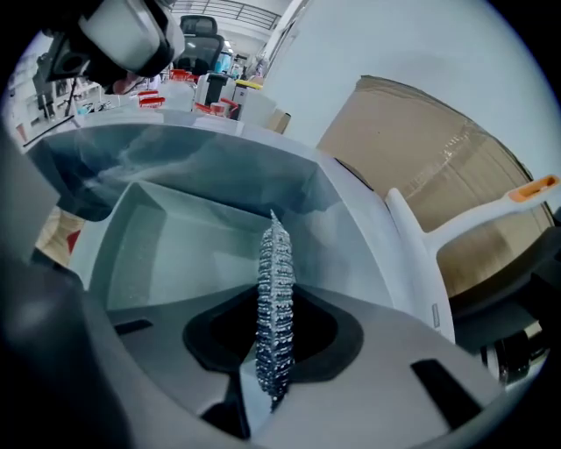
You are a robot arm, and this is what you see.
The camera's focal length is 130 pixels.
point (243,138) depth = 0.103 meters.
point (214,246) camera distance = 0.157 meters.
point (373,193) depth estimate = 0.183 meters.
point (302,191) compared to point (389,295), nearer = Point (389,295).
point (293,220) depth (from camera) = 0.177 meters.
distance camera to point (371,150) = 0.213 meters.
